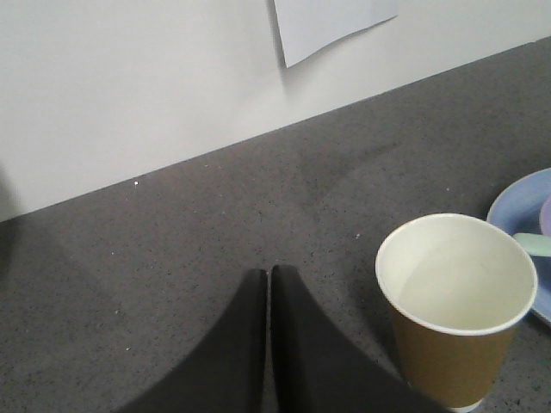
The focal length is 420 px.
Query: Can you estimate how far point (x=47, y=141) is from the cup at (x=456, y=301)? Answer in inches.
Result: About 21.0 inches.
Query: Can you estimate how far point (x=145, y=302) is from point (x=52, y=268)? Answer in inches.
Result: About 5.9 inches.
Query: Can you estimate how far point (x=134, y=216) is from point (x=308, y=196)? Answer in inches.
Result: About 9.0 inches.
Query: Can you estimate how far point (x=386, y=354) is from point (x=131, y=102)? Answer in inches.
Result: About 17.4 inches.
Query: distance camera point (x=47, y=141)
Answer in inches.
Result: About 23.0 inches.
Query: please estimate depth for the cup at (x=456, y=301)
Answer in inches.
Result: About 11.9 inches.
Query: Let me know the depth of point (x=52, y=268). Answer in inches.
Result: About 20.1 inches.
